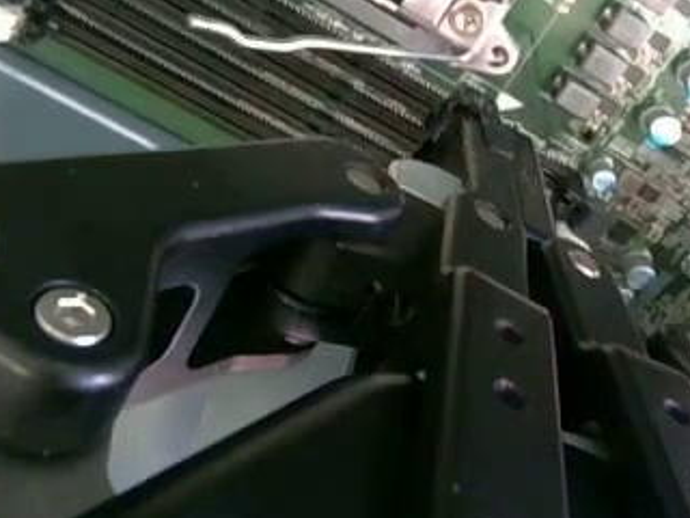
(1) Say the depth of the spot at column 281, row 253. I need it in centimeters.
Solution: 10.9 centimetres
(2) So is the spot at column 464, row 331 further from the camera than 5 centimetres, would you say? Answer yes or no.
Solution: yes
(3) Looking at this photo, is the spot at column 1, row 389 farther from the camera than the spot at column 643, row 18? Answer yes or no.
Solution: no
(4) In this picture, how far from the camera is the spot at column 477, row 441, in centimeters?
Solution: 7.7 centimetres
